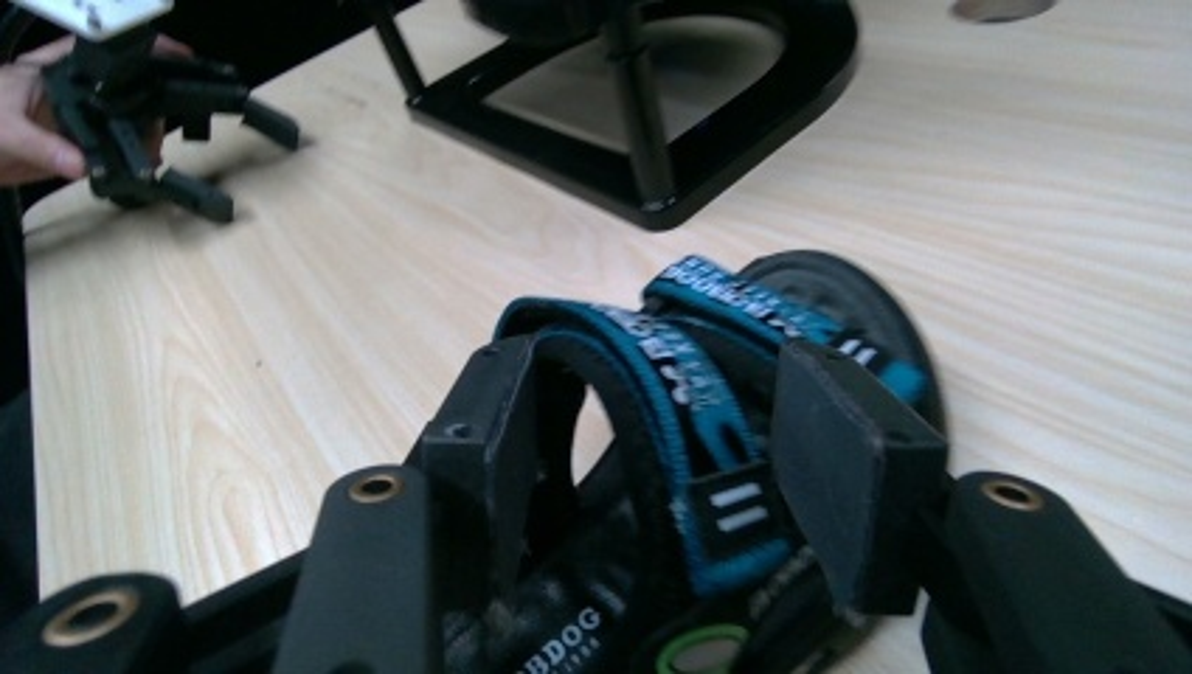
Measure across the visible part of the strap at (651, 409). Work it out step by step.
Real size ~ 6.2 cm
Endpoints: (567, 301), (772, 565)
Apparent size = sqrt((772 - 567)**2 + (565 - 301)**2) = 334 px
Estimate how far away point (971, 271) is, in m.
0.206
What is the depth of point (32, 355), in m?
0.352
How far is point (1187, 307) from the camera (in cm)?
17.7
